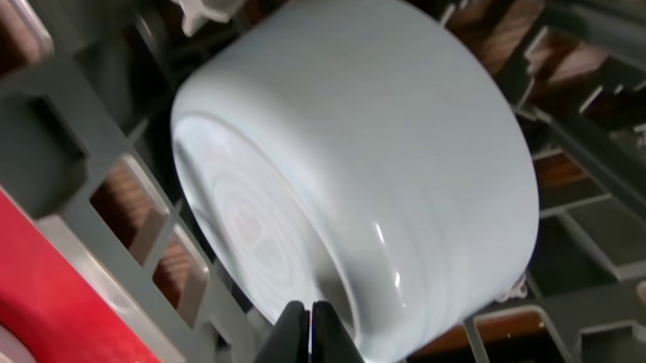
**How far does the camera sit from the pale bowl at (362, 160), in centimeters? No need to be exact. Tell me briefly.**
In this image, the depth of the pale bowl at (362, 160) is roughly 8cm.

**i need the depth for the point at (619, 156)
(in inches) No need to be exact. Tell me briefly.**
The distance between the lens and the point at (619, 156) is 6in.

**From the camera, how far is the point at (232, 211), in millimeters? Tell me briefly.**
From where the picture was taken, the point at (232, 211) is about 118mm away.

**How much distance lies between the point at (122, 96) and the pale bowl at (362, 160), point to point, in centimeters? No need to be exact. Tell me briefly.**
The pale bowl at (362, 160) lies at a distance from the point at (122, 96) of about 10cm.

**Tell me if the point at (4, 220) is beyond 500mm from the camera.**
No.

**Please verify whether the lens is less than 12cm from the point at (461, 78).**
Yes.

